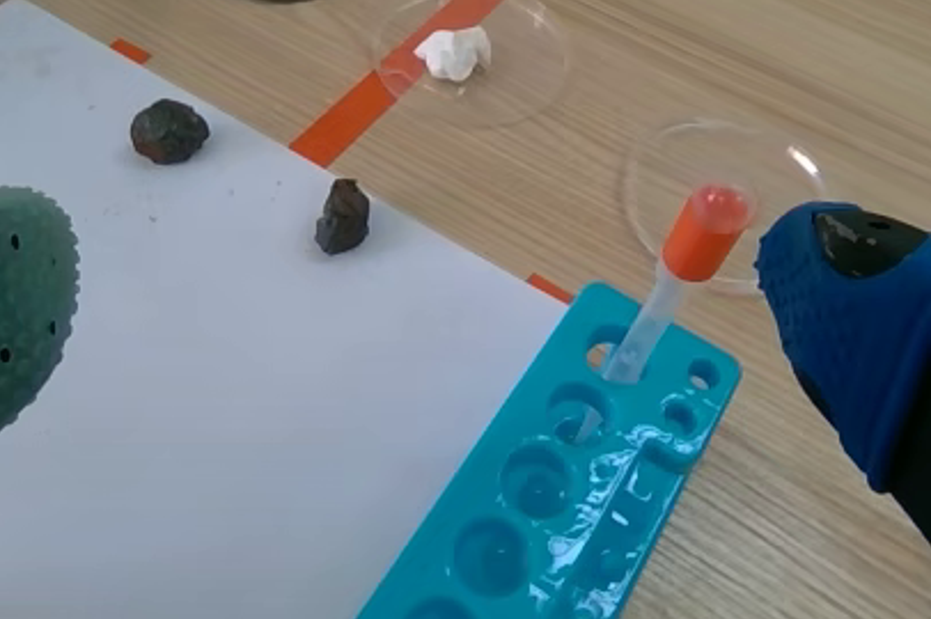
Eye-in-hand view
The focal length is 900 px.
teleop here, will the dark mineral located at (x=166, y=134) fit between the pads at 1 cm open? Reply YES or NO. NO.
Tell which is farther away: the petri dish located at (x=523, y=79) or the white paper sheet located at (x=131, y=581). petri dish
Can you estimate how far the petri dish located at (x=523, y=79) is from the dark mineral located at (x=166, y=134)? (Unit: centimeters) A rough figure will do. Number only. 16
